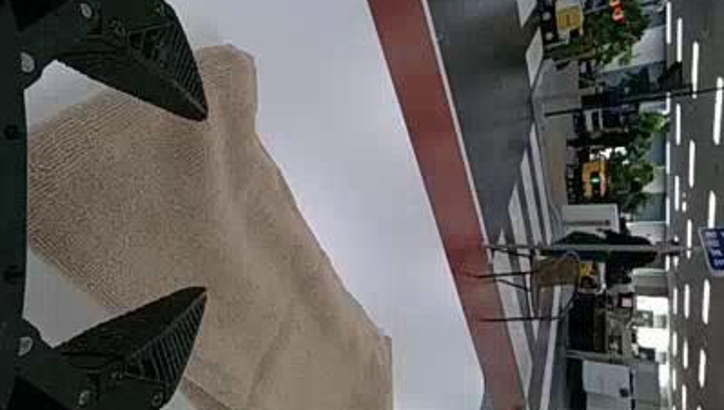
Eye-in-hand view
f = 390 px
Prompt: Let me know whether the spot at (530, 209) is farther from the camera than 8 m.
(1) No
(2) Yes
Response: (1)

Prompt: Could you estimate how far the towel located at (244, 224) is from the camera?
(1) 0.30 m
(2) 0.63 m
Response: (1)

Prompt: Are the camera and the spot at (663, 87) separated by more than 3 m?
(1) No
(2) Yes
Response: (2)

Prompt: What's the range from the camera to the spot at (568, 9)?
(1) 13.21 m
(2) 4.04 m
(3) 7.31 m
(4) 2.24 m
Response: (3)

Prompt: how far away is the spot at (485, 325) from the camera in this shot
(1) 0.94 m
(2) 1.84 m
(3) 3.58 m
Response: (3)

